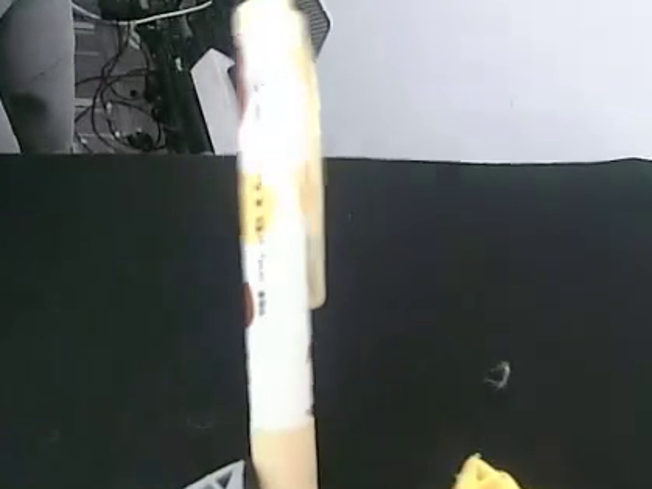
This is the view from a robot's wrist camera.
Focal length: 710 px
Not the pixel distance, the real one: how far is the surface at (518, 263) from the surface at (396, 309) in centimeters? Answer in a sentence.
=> Between the surface at (518, 263) and the surface at (396, 309), the distance is 10.9 cm.
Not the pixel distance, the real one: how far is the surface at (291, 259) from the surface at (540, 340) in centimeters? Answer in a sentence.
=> Between the surface at (291, 259) and the surface at (540, 340), the distance is 38.7 cm.
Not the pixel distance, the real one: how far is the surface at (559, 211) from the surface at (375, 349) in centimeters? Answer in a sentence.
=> Between the surface at (559, 211) and the surface at (375, 349), the distance is 20.5 cm.
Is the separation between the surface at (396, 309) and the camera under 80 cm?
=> Yes
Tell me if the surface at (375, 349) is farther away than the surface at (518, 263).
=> No
